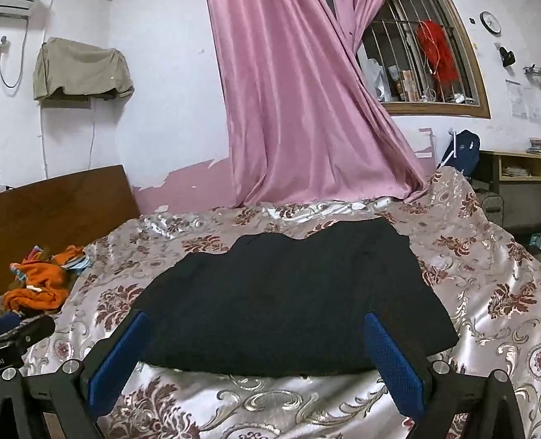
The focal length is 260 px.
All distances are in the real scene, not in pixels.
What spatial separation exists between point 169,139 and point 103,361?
5.863 feet

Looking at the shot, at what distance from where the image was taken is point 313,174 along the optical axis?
4.821 ft

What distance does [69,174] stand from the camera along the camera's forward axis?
121.6 centimetres

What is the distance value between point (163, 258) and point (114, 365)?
0.730m

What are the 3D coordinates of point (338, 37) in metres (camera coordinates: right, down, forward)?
(0.388, -1.001, 1.099)

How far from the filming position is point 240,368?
301mm

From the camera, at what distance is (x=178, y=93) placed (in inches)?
59.85

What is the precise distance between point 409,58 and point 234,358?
1.837 metres

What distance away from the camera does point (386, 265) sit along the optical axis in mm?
343

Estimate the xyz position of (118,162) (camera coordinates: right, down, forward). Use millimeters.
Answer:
(-1147, -460, 1669)

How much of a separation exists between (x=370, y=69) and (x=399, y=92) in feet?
0.758

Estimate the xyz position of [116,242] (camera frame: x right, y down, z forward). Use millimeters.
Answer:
(-873, 117, 1258)

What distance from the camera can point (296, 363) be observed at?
0.277 metres

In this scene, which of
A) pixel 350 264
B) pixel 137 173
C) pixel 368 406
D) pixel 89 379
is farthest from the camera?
pixel 137 173

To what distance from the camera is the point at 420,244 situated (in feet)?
2.189

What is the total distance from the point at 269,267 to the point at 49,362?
49.6 cm

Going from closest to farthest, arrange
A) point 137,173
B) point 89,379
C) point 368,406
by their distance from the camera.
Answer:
point 89,379
point 368,406
point 137,173

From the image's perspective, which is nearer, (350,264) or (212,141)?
(350,264)

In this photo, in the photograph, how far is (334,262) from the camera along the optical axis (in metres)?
0.378

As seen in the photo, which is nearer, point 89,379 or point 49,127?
point 89,379

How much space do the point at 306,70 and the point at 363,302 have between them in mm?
1381

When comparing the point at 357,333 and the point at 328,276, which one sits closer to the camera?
the point at 357,333

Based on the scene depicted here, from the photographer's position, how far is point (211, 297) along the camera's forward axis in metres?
0.372
